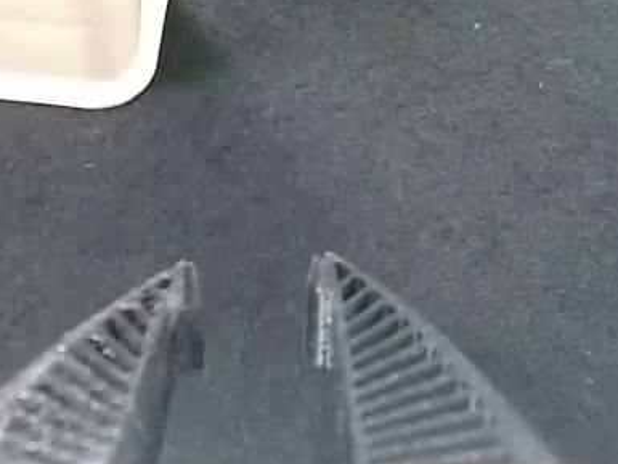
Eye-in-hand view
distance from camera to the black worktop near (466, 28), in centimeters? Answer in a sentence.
The black worktop near (466, 28) sits about 23.5 cm away.
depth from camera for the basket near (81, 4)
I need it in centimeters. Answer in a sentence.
The basket near (81, 4) sits about 18.9 cm away.
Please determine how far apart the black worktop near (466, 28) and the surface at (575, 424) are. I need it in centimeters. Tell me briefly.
~12.1 cm
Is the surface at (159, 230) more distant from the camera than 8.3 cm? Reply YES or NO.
YES
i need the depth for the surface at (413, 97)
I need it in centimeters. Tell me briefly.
Depth: 22.4 cm.
